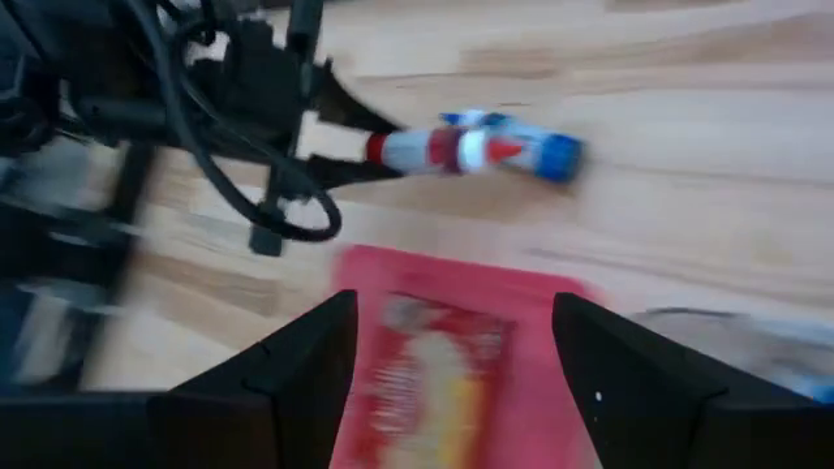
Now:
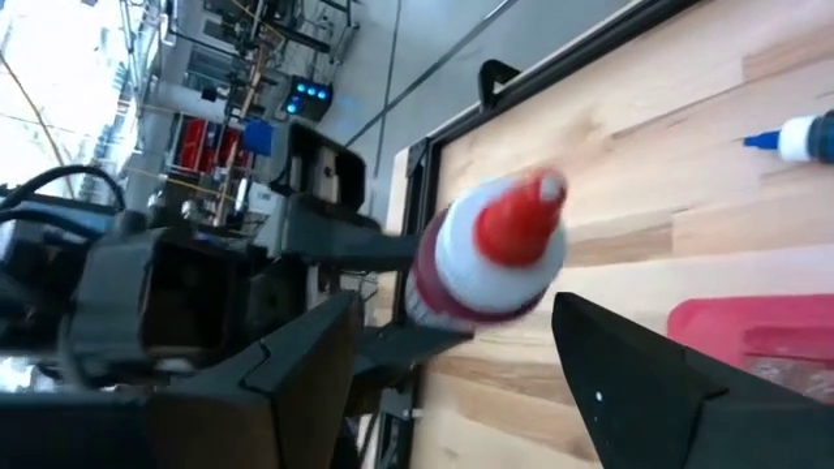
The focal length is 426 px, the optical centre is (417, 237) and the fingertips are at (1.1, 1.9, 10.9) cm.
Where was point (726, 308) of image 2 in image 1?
[384, 257]
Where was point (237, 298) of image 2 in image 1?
out of view
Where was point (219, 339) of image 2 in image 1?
out of view
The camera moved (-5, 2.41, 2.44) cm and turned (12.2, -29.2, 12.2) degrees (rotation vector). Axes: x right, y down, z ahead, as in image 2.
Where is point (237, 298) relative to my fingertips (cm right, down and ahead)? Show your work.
In image 1: out of view, so can't triangulate
Estimated depth ≈ 19.1 cm
Right of the camera = (x - centre x) * depth / focal length = (237 - 417) * 19.1 / 426 = -8.1 cm
Down from the camera = (y - centre y) * depth / focal length = (298 - 237) * 19.1 / 426 = 2.7 cm
From the fingertips = (right, down, depth) - fingertips = (-8.1, 2.7, 19.1) - (1.1, 1.9, 10.9) = (-9.2, 0.8, 8.2) cm
Is that point where the fingertips would close? no
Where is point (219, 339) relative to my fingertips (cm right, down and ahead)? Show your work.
In image 1: out of view, so can't triangulate
Estimated depth ≈ 18.5 cm
Right of the camera = (x - centre x) * depth / focal length = (219 - 417) * 18.5 / 426 = -8.6 cm
Down from the camera = (y - centre y) * depth / focal length = (339 - 237) * 18.5 / 426 = 4.4 cm
From the fingertips = (right, down, depth) - fingertips = (-8.6, 4.4, 18.5) - (1.1, 1.9, 10.9) = (-9.7, 2.5, 7.6) cm
Is that point where the fingertips would close? no
